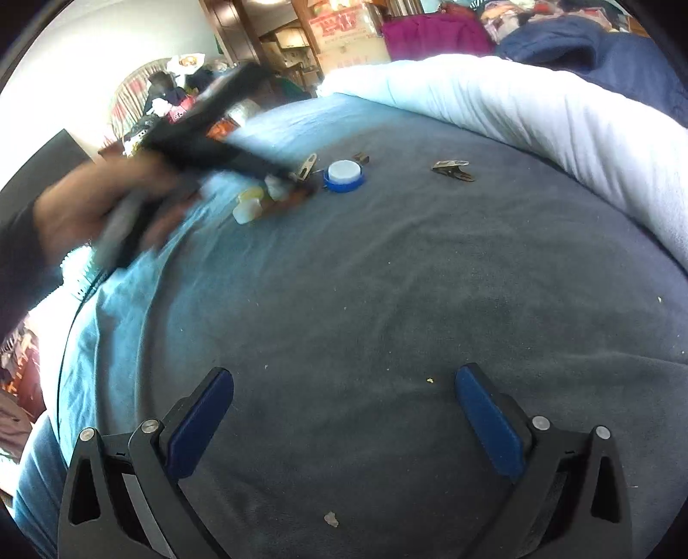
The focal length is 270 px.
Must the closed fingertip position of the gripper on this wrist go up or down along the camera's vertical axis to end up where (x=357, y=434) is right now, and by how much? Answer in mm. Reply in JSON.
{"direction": "down", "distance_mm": 20}

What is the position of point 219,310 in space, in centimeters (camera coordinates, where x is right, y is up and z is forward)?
(-8.4, -1.3, 16.6)

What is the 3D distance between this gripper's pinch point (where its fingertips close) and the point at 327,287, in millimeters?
47

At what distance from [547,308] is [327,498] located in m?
0.13

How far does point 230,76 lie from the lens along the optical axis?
109 millimetres

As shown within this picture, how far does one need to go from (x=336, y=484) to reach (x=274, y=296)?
0.11 m

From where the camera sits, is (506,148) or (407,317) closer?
(407,317)

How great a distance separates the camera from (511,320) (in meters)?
0.10

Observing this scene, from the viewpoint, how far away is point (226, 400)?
10.0 cm

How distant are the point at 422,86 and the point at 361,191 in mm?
270

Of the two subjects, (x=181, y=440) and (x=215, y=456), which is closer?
(x=181, y=440)

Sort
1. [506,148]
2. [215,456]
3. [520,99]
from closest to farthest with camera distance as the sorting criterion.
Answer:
[215,456] → [520,99] → [506,148]

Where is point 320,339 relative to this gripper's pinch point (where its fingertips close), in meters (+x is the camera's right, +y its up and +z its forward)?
(-0.013, 0.013, 0.001)

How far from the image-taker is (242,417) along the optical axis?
11.0cm

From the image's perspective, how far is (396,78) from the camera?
36.2 cm

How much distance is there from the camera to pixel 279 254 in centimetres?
18.9

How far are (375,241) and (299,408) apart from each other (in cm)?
11.0

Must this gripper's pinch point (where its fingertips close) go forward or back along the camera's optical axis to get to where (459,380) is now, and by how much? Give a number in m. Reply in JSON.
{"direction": "back", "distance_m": 0.038}

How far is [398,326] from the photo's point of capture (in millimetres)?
122

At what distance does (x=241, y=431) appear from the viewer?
0.10 m

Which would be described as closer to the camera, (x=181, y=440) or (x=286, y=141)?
(x=181, y=440)

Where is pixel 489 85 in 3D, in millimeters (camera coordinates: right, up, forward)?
(159, 224, 189)

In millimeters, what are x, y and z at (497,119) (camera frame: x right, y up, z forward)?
(169, 189, 209)

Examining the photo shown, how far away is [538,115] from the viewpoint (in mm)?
151

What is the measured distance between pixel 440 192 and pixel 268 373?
0.581 ft

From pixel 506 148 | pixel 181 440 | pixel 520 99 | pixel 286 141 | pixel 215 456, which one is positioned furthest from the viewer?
pixel 286 141
